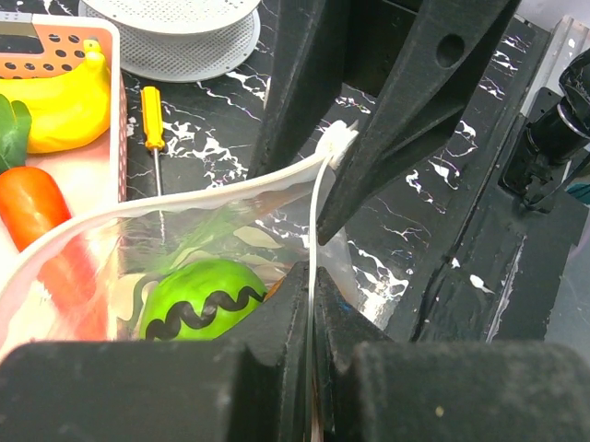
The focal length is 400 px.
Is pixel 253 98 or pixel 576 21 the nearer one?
pixel 253 98

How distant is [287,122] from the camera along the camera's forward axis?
0.151 metres

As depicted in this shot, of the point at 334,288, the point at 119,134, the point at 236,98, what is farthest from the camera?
the point at 236,98

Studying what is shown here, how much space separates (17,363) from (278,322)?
0.059 meters

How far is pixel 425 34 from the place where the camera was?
0.119 metres

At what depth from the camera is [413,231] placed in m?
0.413

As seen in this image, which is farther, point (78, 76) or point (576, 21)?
point (576, 21)

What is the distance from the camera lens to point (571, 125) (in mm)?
428

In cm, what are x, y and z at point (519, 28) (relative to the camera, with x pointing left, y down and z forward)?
(-34.8, -29.9, 59.5)

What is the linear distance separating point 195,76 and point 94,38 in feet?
0.365

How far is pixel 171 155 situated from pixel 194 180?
3.6 cm

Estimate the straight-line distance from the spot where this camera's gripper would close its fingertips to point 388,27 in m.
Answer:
0.101

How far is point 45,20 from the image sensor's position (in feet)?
1.097

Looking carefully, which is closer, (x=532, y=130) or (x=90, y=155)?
(x=90, y=155)

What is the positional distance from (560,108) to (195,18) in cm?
40.6

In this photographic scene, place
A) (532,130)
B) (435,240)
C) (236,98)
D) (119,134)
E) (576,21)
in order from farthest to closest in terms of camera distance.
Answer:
(576,21)
(532,130)
(236,98)
(435,240)
(119,134)

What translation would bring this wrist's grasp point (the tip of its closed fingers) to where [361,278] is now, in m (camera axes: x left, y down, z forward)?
(-0.059, 0.036, 0.231)

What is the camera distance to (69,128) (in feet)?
1.150

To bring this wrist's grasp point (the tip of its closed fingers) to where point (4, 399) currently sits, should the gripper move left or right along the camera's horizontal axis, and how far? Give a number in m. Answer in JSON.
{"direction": "left", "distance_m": 0.028}

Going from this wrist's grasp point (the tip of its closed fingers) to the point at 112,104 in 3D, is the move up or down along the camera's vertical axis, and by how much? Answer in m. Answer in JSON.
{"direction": "up", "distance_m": 0.109}

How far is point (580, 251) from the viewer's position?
0.440 meters

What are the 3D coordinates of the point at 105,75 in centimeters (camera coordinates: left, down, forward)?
(15.6, -12.0, 33.6)

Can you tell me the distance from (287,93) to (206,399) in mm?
128

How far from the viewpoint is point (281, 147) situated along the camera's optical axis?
157 mm

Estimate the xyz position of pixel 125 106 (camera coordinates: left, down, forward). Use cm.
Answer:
(16.3, -11.1, 39.3)

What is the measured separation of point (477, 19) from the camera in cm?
11.2

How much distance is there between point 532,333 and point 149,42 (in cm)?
47.8
